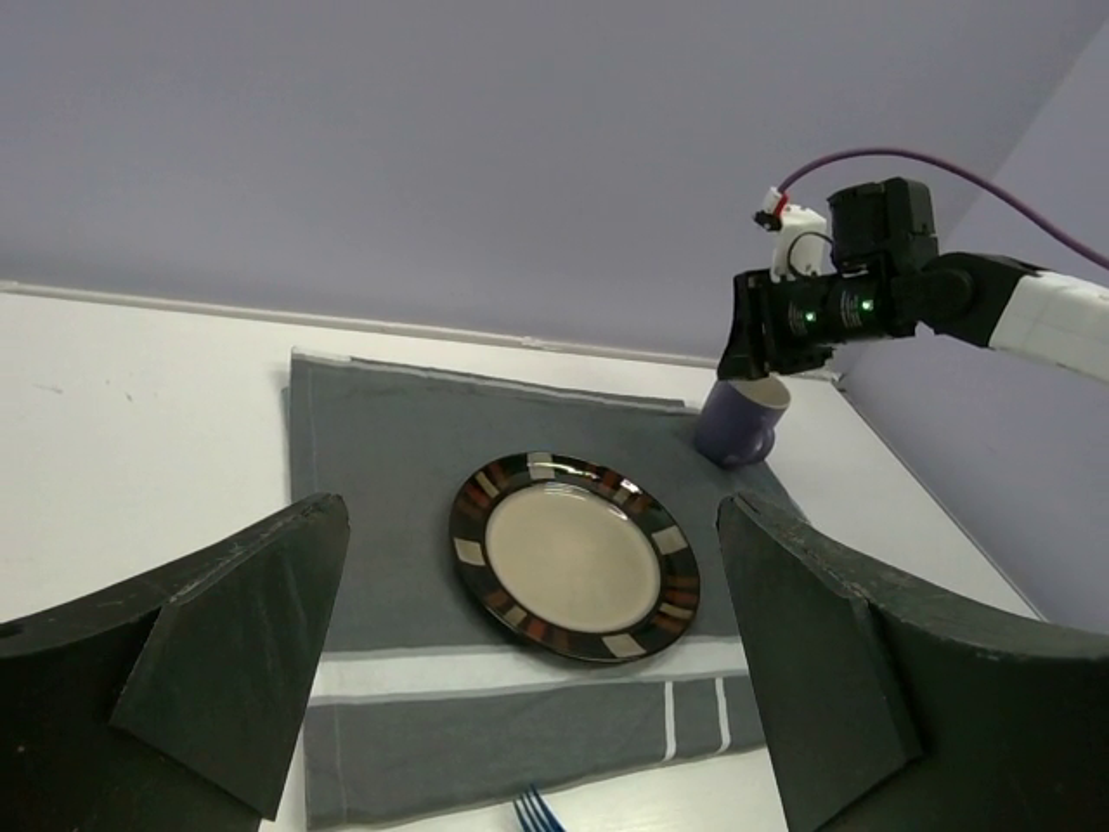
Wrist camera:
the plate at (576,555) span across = 221 mm
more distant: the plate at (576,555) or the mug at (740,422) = the mug
